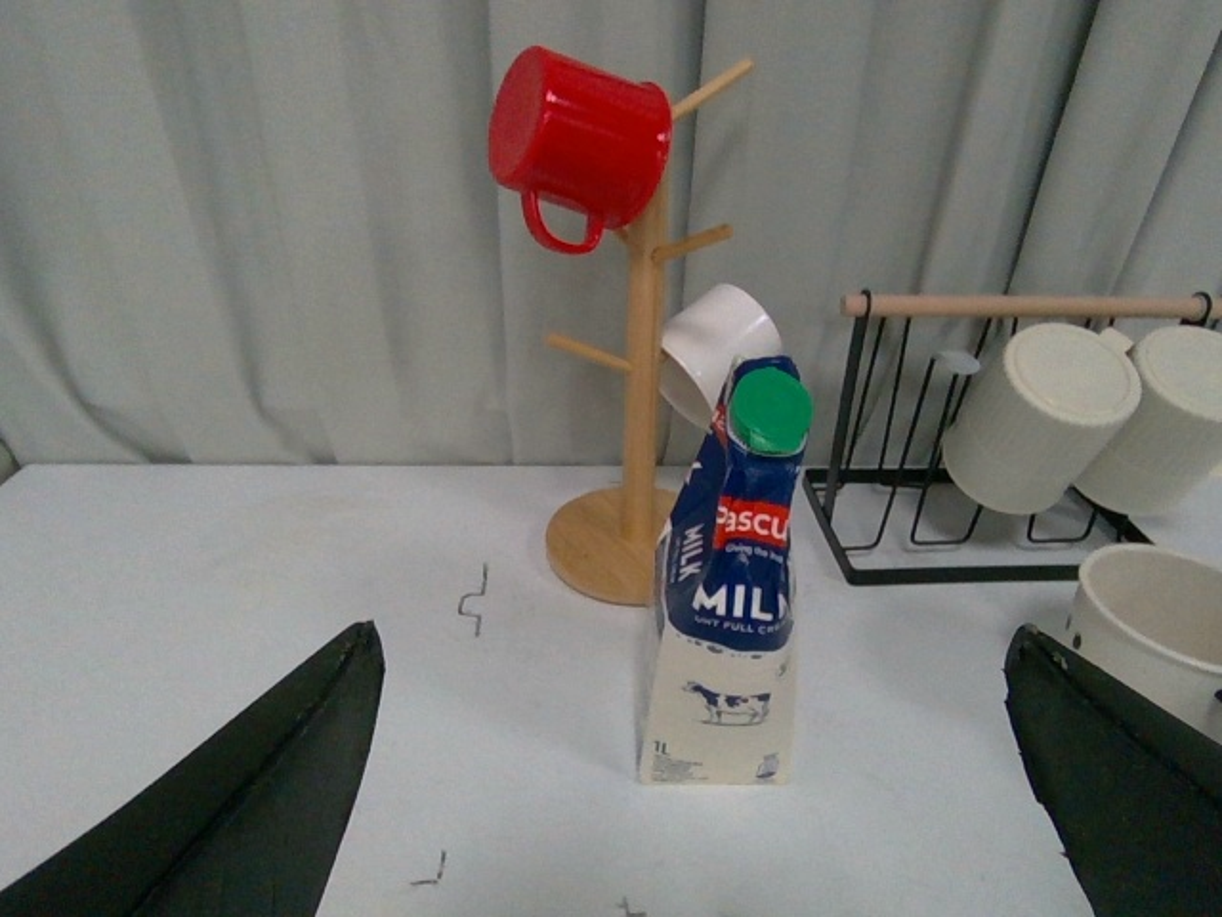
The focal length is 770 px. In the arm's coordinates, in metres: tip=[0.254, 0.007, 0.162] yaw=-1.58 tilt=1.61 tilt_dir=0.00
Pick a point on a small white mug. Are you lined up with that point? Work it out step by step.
Small white mug: at (1045, 405)
Spot straight below the gripper: below the picture
Offset right in the picture ≈ 0.233 m
Offset up in the picture ≈ 0.305 m
Picture right, in the arm's axes = (cos(yaw), sin(yaw)) = (cos(-1.58), sin(-1.58)) = (-0.009, -1.000)
Picture up, in the arm's axes = (-sin(yaw), cos(yaw)) = (1.000, -0.009)
Move = offset right × picture right + offset up × picture up = 0.233 × (-0.009, -1.000) + 0.305 × (1.000, -0.009) = (0.303, -0.236) m
Target = tip + move = (0.254, 0.007) + (0.303, -0.236) = (0.557, -0.229) m
Distance to move = √(0.303² + (-0.236)²) = 0.384 m
Lined up (within 0.02 m)? 0.384 ≥ 0.02, so no
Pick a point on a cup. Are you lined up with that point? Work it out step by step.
Cup: at (1114, 621)
Spot straight below the gripper: below the picture
Offset right in the picture ≈ 0.235 m
Offset up in the picture ≈ 0.203 m
Picture right, in the arm's axes = (cos(yaw), sin(yaw)) = (cos(-1.58), sin(-1.58)) = (-0.009, -1.000)
Picture up, in the arm's axes = (-sin(yaw), cos(yaw)) = (1.000, -0.009)
Move = offset right × picture right + offset up × picture up = 0.235 × (-0.009, -1.000) + 0.203 × (1.000, -0.009) = (0.201, -0.237) m
Target = tip + move = (0.254, 0.007) + (0.201, -0.237) = (0.455, -0.230) m
Distance to move = √(0.201² + (-0.237)²) = 0.311 m
Lined up (within 0.02 m)? 0.311 ≥ 0.02, so no
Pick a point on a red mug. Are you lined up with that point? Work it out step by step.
Red mug: at (579, 134)
Spot straight below the gripper: below the picture
Offset right in the picture ≈ -0.025 m
Offset up in the picture ≈ 0.308 m
Picture right, in the arm's axes = (cos(yaw), sin(yaw)) = (cos(-1.58), sin(-1.58)) = (-0.009, -1.000)
Picture up, in the arm's axes = (-sin(yaw), cos(yaw)) = (1.000, -0.009)
Move = offset right × picture right + offset up × picture up = -0.025 × (-0.009, -1.000) + 0.308 × (1.000, -0.009) = (0.308, 0.022) m
Target = tip + move = (0.254, 0.007) + (0.308, 0.022) = (0.562, 0.029) m
Distance to move = √(0.308² + 0.022²) = 0.309 m
Lined up (within 0.02 m)? 0.309 ≥ 0.02, so no
